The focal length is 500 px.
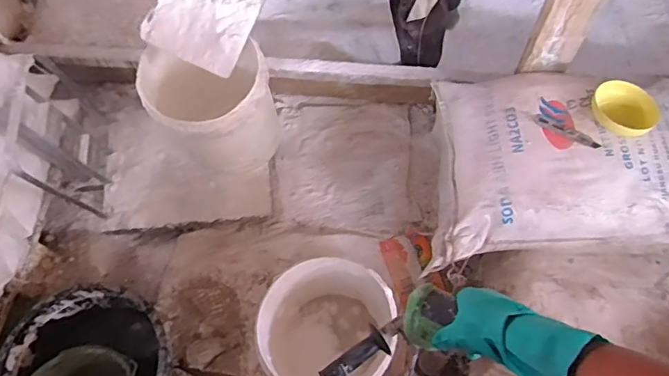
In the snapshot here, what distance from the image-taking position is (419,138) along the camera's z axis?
162.7 centimetres

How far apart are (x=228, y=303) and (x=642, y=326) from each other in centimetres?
111.9

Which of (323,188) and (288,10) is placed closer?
(323,188)

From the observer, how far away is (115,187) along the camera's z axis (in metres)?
1.61

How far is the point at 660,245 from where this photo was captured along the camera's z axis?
1.17 metres

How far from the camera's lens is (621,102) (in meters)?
1.10

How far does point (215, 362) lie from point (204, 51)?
33.39 inches

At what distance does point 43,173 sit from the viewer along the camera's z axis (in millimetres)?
1546

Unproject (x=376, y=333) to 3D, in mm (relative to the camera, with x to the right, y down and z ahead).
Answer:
(73, 243, 845)

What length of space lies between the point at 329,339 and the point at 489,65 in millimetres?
1138

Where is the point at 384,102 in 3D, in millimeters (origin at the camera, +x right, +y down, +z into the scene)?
(175, -292, 1713)

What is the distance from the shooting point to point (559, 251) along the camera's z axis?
3.730ft

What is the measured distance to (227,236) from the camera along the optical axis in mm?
1604

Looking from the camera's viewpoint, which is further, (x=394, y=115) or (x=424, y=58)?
(x=394, y=115)

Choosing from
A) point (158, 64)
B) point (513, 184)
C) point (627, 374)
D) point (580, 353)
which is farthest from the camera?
point (158, 64)

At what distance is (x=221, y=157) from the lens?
1.49m

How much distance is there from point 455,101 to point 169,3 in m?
0.74

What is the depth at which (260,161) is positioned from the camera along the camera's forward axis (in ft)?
4.90

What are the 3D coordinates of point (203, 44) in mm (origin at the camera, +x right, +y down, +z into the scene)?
(-303, -339, 1222)

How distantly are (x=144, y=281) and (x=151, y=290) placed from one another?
1.43 inches

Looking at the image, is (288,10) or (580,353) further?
(288,10)

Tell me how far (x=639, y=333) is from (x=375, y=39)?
4.224ft

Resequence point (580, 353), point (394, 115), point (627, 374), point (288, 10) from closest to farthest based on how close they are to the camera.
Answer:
point (627, 374) < point (580, 353) < point (394, 115) < point (288, 10)
